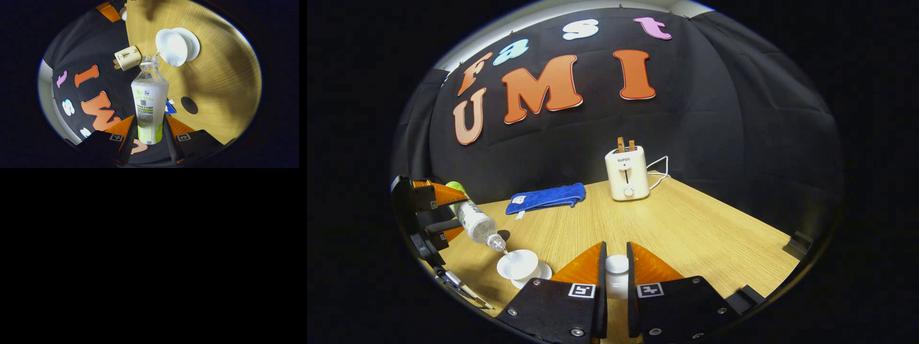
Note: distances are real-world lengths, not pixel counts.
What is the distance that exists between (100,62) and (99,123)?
1.893 feet

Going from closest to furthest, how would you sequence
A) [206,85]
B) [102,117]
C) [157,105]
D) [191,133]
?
[191,133]
[157,105]
[206,85]
[102,117]

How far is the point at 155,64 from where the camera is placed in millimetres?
112

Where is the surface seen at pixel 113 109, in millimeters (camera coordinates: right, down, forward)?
(-274, 208, 505)

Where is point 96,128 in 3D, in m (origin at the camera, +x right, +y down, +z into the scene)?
(-0.441, 0.406, 0.407)

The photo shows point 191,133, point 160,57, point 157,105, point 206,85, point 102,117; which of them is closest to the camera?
point 191,133

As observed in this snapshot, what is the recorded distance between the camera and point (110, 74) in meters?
0.537

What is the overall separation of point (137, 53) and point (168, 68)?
0.268 meters

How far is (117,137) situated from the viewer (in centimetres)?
6.1

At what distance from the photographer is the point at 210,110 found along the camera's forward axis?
17.3 cm

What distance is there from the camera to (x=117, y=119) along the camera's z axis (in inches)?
19.41

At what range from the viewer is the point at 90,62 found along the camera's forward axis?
0.475 m

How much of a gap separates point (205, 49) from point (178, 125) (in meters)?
0.179

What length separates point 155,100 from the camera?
99mm

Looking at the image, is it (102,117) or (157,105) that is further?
(102,117)

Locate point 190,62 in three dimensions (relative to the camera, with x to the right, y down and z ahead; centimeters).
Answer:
(11.3, -7.1, 17.3)

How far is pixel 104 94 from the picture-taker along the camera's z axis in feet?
1.644

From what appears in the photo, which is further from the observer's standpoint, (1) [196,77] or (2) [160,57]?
(2) [160,57]

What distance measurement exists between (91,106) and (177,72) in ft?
2.067

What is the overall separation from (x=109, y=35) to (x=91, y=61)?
16.01 inches

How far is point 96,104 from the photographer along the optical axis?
1.514 ft

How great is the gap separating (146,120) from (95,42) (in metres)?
0.876

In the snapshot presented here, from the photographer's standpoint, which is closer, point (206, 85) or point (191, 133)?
point (191, 133)
